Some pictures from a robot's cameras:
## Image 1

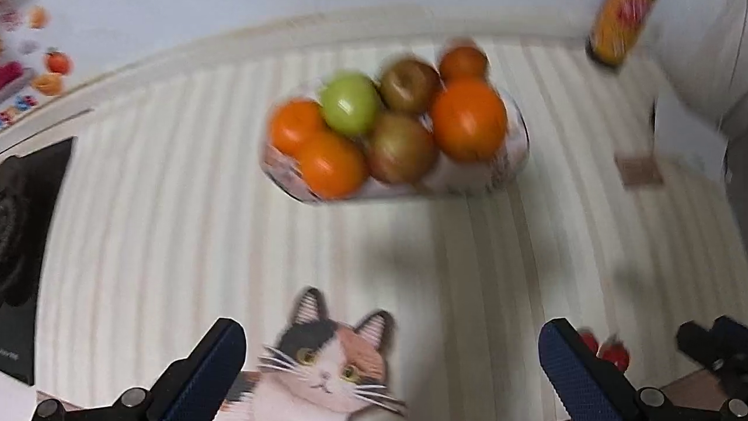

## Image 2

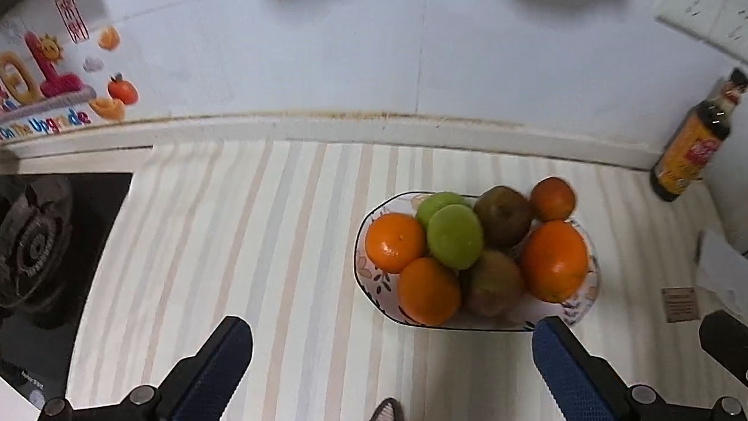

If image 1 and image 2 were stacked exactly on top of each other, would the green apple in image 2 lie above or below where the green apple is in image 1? below
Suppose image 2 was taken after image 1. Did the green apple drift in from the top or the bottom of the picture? the top
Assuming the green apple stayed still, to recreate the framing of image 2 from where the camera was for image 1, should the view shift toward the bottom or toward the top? toward the top
